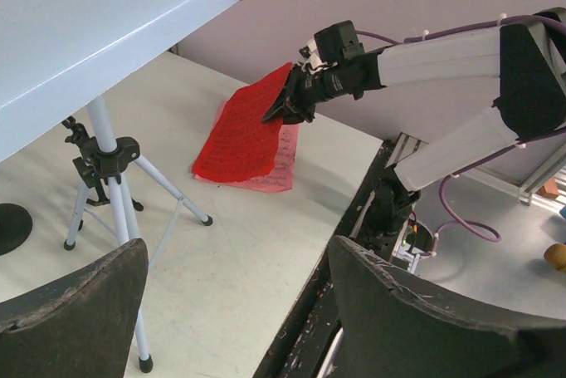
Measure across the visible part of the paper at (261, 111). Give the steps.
True span ≈ 28.3 cm
Endpoints: (225, 182), (287, 63)
Span in pixels = √((287 - 225)² + (182 - 63)²) = 134 px
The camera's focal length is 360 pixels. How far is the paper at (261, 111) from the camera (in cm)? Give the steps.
Depth = focal length × true span / span in pixels = 360 × 28.3 / 134 = 76.0 cm
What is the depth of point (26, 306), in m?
0.076
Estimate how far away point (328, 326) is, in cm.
58.3
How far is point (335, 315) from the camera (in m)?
0.596
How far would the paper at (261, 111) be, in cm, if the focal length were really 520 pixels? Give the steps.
Depth = focal length × true span / span in pixels = 520 × 28.3 / 134 = 109.8 cm
